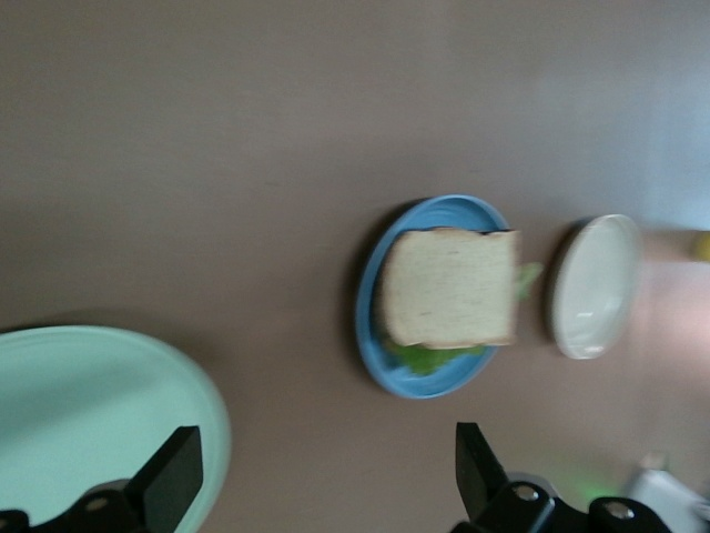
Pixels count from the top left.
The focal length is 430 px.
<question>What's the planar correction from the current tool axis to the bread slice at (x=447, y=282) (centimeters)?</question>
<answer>To center the bread slice at (x=447, y=282) on the tool axis, the gripper moves 9.1 cm to the right and 3.2 cm up.</answer>
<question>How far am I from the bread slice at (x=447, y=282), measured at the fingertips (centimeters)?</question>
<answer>Around 25.1 cm to the bread slice at (x=447, y=282).</answer>
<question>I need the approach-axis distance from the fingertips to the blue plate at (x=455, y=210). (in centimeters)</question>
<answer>About 25.9 cm along the axis.</answer>
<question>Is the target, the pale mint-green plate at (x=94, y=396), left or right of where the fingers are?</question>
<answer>That's left.</answer>
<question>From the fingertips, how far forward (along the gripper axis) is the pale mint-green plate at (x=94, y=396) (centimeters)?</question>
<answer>Looks like 10.7 cm.</answer>
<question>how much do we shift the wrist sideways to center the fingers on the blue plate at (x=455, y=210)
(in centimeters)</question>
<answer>Looks like 10.3 cm to the right.</answer>
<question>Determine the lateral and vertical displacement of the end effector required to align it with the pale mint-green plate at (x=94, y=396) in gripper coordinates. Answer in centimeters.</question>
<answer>You'd move 15.9 cm to the left and 2.8 cm down.</answer>
